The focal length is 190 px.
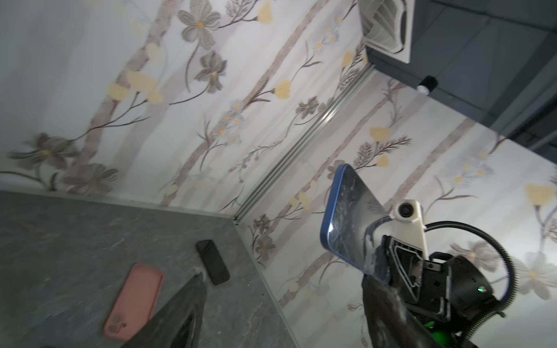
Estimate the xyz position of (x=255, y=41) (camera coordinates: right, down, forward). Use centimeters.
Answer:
(-8.5, -35.0, 56.0)

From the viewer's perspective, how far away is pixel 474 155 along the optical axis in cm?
65.1

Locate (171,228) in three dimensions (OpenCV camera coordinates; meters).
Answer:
(-0.371, 0.175, 0.636)

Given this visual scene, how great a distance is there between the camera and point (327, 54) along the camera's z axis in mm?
742

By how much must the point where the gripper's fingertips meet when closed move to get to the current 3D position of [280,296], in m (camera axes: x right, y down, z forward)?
(-0.017, 0.448, 0.738)

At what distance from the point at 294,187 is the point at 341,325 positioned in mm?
528

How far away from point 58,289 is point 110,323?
0.106 m

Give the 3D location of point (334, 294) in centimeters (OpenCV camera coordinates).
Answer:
(18.7, 43.7, 74.1)

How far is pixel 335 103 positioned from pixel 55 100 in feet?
2.958

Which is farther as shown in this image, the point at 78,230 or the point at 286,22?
the point at 286,22

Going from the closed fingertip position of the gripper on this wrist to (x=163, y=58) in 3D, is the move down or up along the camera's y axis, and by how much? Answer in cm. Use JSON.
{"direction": "up", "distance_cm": 30.2}

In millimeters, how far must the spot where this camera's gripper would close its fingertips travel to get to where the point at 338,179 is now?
89

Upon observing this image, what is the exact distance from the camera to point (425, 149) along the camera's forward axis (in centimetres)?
71.9

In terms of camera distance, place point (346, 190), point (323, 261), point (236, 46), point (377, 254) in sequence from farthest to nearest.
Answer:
point (323, 261), point (236, 46), point (377, 254), point (346, 190)

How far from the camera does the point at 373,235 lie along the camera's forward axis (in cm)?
19.4

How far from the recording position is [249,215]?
1.013 meters

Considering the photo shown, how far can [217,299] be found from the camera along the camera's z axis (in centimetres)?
57.2

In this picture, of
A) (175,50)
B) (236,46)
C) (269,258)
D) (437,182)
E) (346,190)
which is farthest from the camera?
(269,258)

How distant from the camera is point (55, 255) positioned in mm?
380

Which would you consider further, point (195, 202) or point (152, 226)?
point (195, 202)

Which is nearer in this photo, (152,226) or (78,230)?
(78,230)

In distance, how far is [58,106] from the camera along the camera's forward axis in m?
0.404

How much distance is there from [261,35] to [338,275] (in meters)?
0.810

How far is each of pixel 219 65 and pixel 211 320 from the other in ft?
2.116

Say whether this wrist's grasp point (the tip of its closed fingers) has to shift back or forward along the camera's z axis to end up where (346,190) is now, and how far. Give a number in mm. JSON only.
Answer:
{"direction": "forward", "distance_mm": 66}

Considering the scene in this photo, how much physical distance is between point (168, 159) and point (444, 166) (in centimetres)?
93.3

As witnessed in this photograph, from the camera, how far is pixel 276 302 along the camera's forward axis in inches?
29.68
